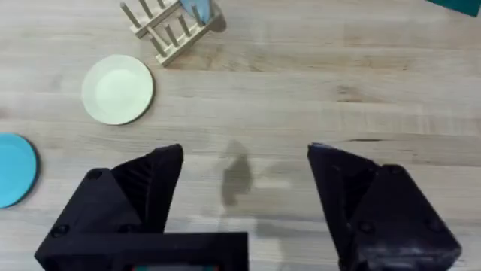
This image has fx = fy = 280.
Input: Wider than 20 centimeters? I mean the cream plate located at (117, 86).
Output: No.
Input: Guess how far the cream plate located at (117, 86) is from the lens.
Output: 44.1 centimeters.
